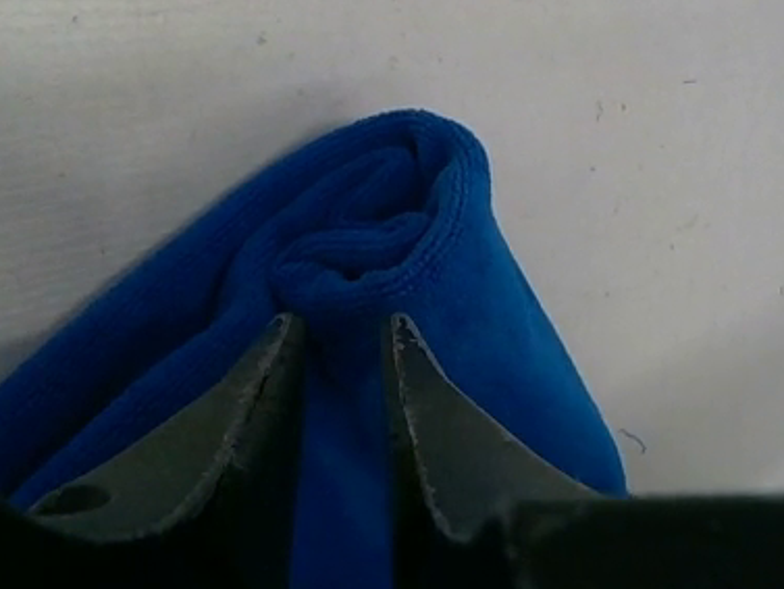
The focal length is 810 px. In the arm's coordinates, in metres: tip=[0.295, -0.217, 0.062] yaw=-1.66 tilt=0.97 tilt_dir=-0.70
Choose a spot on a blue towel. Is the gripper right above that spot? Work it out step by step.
Blue towel: at (369, 223)
Spot straight below the gripper: (241, 288)
Error right in the picture: about 0.027 m
Error up in the picture: about 0.013 m
Picture right, in the arm's axes = (cos(yaw), sin(yaw)) = (cos(-1.66), sin(-1.66)) = (-0.089, -0.996)
Picture up, in the arm's axes = (-sin(yaw), cos(yaw)) = (0.996, -0.089)
Move = error right * picture right + error up * picture up = 0.027 * (-0.089, -0.996) + 0.013 * (0.996, -0.089) = (0.011, -0.028) m
Goal = tip + move = (0.295, -0.217) + (0.011, -0.028) = (0.306, -0.245) m
Distance to move = sqrt(0.011^2 + (-0.028)^2) = 0.030 m
Lined up (within 0.02 m)? 0.030 >= 0.02, so no
